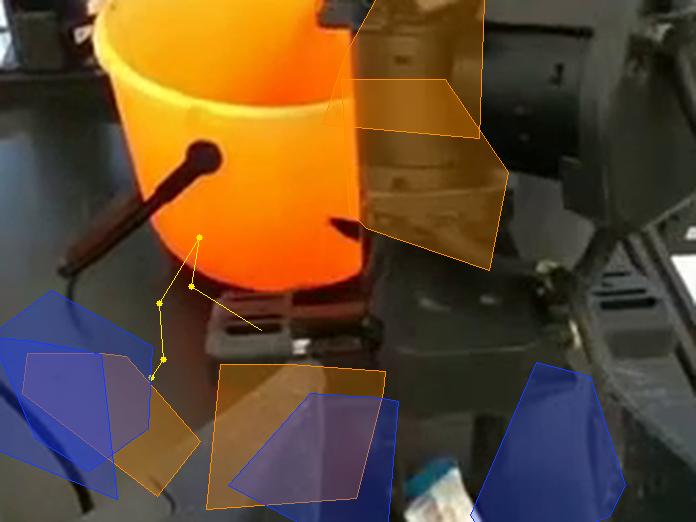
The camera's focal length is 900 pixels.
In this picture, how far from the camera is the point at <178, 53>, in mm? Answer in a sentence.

The distance from the camera to the point at <178, 53> is 480 millimeters.

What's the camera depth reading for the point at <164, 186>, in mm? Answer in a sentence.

From the lens, the point at <164, 186> is about 402 millimeters away.

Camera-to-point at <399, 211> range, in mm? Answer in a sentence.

The camera sees the point at <399, 211> at a depth of 308 millimeters.

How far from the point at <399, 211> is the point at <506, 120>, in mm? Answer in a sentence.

The distance from the point at <506, 120> to the point at <399, 211> is 55 millimeters.

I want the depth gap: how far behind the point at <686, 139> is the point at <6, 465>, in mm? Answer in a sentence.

From the camera, the point at <6, 465> is more distant than the point at <686, 139> by 138 millimeters.

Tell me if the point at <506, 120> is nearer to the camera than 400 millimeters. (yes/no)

yes

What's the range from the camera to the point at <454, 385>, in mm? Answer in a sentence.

Seen from the camera, the point at <454, 385> lies at a depth of 294 millimeters.

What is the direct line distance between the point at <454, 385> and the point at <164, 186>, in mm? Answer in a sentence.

The actual distance between the point at <454, 385> and the point at <164, 186> is close to 176 millimeters.

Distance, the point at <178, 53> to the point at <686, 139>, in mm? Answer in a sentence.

The distance separating the point at <178, 53> and the point at <686, 139> is roughly 299 millimeters.

